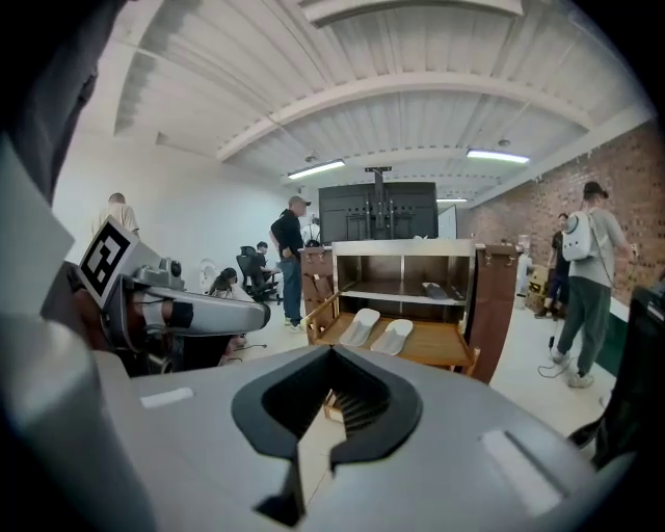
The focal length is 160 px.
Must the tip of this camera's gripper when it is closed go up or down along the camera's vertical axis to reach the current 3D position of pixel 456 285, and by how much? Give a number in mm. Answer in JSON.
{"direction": "down", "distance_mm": 70}

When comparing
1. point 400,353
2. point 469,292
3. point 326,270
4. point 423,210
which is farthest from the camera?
point 423,210

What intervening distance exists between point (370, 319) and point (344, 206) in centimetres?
114.0

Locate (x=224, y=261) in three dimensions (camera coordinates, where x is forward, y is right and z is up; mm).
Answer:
(2307, -1808, 77)

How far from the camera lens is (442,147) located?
2269 millimetres

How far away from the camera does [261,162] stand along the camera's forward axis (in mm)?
2632

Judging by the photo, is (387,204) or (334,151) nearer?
(387,204)

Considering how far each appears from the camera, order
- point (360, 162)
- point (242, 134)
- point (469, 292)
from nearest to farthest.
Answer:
point (469, 292), point (242, 134), point (360, 162)

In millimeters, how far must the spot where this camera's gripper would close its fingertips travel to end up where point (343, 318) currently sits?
793

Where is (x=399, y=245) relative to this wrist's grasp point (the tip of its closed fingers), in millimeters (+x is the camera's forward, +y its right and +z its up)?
(638, 334, 154)

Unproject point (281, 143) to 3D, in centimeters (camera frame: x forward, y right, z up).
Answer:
(218.4, -88.9, 205.9)

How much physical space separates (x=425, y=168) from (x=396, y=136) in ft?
4.910

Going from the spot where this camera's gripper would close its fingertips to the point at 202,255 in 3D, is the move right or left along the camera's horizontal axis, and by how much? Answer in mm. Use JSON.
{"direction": "left", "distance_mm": 1977}

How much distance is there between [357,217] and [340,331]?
3.625ft

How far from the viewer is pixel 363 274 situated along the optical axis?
1.299 meters

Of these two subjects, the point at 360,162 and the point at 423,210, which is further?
the point at 360,162

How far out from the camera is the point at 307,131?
6.479ft

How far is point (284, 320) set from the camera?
217.9 cm

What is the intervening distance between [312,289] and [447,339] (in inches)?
32.65

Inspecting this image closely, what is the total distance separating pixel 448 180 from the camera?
11.228ft

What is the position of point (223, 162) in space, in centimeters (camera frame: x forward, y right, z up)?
(216.1, -195.8, 184.4)

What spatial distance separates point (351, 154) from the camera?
273.4cm

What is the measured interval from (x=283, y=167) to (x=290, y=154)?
21.19 inches

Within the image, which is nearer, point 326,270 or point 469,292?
point 469,292

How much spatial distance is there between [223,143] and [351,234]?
102.31 inches

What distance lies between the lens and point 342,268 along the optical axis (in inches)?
39.33

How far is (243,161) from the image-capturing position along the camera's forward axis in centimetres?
244.5
